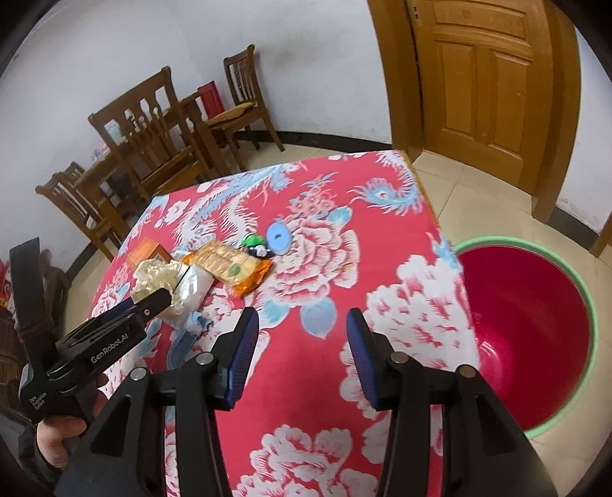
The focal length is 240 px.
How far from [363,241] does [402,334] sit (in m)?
0.107

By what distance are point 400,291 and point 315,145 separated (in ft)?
5.533

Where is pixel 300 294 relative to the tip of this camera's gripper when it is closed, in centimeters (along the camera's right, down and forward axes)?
(-0.5, 0.2, 9.0)

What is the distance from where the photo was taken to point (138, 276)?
0.609 feet

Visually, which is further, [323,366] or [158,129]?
[158,129]

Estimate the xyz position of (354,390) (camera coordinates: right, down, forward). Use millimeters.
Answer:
(37, 101, 150)

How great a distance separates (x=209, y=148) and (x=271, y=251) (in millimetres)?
1240

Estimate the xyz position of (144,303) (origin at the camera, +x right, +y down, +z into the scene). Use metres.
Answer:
(-0.134, 0.042, 0.162)

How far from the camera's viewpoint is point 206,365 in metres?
0.071

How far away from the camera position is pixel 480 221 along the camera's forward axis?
851 mm

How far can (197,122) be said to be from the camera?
41.92 inches

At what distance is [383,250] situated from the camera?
0.227 metres

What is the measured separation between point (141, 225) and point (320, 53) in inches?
52.05

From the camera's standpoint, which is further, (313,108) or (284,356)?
(313,108)

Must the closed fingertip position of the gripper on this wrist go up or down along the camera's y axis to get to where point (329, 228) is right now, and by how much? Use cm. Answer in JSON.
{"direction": "up", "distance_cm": 6.6}

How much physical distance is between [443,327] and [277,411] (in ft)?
0.486

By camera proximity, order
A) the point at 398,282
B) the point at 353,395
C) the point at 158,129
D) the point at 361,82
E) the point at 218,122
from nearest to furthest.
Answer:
the point at 353,395
the point at 398,282
the point at 158,129
the point at 361,82
the point at 218,122

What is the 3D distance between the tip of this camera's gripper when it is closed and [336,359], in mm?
66

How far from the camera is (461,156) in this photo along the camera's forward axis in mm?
1096

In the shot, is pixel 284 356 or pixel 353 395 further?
pixel 284 356

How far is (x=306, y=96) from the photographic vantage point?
1.336m

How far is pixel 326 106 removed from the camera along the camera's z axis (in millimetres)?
1306

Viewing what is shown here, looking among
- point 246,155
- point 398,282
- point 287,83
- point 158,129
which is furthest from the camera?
point 246,155

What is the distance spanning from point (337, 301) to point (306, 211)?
13.7cm

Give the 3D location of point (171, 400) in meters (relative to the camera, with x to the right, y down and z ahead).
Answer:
(-0.046, 0.051, 0.061)

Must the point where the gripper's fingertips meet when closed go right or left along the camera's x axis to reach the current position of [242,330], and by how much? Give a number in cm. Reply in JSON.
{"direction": "left", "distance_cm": 2.8}

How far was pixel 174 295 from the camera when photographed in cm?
21.8
